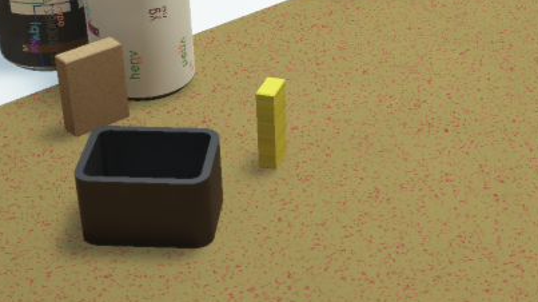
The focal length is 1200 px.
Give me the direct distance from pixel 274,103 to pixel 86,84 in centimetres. 12.3 centimeters.
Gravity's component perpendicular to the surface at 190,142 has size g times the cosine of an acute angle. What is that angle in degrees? 90 deg.
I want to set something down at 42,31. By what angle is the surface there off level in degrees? 90 deg.
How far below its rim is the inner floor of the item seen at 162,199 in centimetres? 3.7 centimeters.
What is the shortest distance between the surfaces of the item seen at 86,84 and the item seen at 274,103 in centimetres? 9.8 centimeters.
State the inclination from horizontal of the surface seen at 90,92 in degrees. 90 deg.
